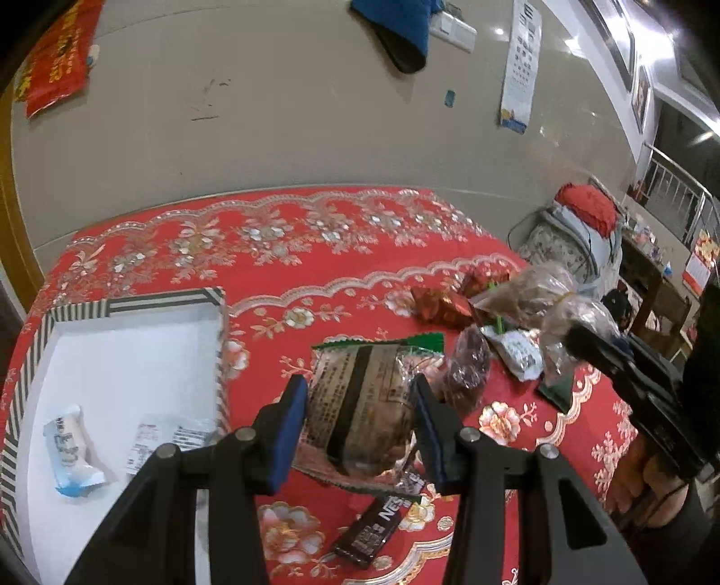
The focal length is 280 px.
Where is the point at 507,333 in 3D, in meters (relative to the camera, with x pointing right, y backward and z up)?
(0.169, -0.274, -0.026)

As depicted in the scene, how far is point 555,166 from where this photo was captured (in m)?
0.881

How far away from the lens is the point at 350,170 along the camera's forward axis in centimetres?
56.3

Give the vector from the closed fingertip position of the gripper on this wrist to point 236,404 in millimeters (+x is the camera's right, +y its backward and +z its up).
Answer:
(-90, -54, -36)

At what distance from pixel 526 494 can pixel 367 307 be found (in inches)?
9.55

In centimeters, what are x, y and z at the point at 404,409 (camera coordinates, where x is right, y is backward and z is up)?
(1.8, -9.7, -3.7)

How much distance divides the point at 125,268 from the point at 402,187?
59.8 cm

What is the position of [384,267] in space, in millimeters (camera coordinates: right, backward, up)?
(37, -351, 54)

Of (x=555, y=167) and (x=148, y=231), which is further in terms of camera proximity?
(x=555, y=167)

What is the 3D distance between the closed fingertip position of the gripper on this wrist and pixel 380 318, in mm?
154

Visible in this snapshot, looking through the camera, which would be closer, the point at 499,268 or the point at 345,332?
the point at 345,332

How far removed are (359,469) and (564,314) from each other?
6.22 inches

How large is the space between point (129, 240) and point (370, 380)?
0.431m

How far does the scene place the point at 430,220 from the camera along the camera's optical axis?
1.641ft

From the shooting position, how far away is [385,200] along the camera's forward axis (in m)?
0.541

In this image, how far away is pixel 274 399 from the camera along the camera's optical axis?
19.5cm

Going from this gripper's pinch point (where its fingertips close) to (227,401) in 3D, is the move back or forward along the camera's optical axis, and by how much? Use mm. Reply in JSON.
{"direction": "forward", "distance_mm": 42}

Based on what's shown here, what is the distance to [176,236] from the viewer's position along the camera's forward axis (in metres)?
0.330

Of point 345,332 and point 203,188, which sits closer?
point 345,332

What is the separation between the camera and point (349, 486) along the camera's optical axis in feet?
0.314

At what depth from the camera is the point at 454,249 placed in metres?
0.428

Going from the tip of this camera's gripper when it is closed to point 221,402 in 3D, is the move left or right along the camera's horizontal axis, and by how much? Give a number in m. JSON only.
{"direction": "left", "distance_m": 0.082}

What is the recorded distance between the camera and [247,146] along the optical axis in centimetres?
42.9

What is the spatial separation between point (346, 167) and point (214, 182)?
0.931 ft

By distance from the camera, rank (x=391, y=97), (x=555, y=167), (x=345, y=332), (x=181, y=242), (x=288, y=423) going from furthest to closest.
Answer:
(x=555, y=167), (x=391, y=97), (x=181, y=242), (x=345, y=332), (x=288, y=423)

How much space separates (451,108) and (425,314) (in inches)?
24.08

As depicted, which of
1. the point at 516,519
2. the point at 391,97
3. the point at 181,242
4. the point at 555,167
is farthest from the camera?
the point at 555,167
